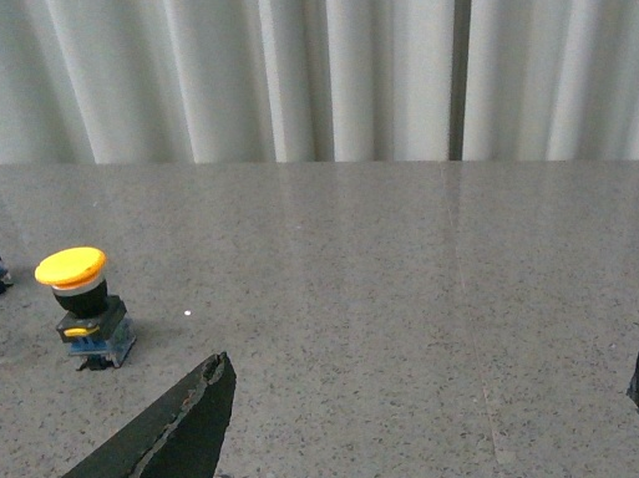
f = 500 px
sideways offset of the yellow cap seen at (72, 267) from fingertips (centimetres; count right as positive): -20
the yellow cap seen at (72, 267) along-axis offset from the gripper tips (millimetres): 181
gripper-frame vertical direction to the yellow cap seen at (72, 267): down
